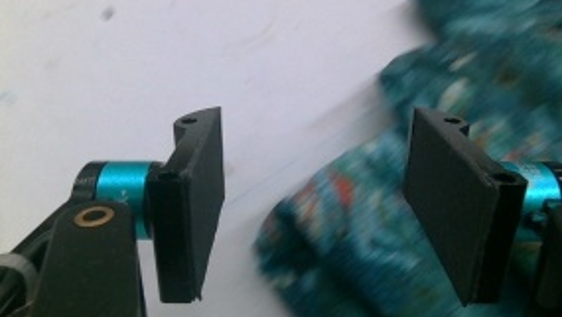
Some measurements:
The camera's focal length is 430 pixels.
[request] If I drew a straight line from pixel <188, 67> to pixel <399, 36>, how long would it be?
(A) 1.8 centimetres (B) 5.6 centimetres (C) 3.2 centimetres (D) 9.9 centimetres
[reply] (D) 9.9 centimetres
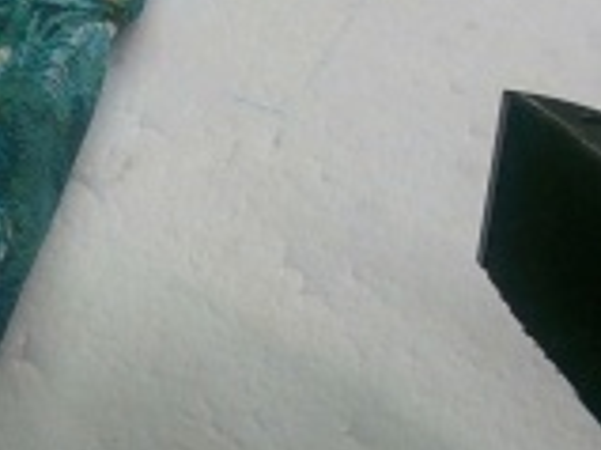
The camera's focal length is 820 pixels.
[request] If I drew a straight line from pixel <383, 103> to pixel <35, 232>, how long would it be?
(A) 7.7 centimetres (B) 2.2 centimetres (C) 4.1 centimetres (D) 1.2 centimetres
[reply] (A) 7.7 centimetres
